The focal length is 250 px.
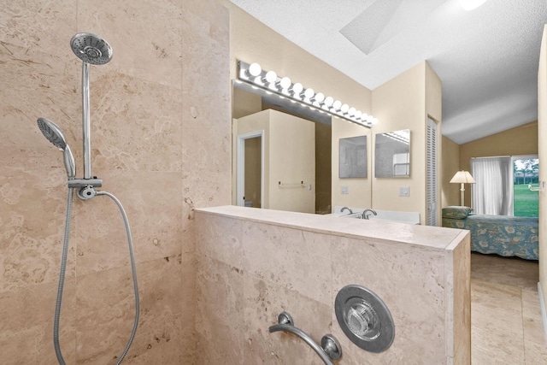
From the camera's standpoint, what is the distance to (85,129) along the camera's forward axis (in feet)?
2.79

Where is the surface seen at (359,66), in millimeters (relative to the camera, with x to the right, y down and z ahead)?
(692, -936, 2000)

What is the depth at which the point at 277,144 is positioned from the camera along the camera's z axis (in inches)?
64.1

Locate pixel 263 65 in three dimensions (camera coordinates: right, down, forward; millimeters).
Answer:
(-63, -756, 1604)

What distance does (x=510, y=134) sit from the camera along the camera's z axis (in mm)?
5816

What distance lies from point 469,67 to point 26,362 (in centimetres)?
366

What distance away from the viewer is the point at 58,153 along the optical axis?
866 millimetres

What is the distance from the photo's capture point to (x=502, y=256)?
3516 mm

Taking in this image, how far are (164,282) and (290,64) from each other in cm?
154

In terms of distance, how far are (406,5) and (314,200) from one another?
145 cm

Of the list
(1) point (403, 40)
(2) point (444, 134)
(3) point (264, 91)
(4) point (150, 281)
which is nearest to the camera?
(4) point (150, 281)

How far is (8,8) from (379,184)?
2.25m

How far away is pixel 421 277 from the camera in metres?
0.54

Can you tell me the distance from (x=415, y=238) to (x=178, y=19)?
1.30 metres

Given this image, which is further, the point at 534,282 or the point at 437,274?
the point at 534,282

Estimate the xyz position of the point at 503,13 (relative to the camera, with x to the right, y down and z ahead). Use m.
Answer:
(1.70, -1.25, 1.83)

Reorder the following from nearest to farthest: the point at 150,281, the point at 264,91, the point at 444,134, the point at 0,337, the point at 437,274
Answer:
1. the point at 437,274
2. the point at 0,337
3. the point at 150,281
4. the point at 264,91
5. the point at 444,134

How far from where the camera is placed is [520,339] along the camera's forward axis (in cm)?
176

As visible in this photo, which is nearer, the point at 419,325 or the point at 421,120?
the point at 419,325

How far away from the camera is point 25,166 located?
808 mm

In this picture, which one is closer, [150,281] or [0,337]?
[0,337]

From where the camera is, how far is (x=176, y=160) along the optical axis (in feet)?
3.77

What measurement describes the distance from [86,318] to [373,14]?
222 cm
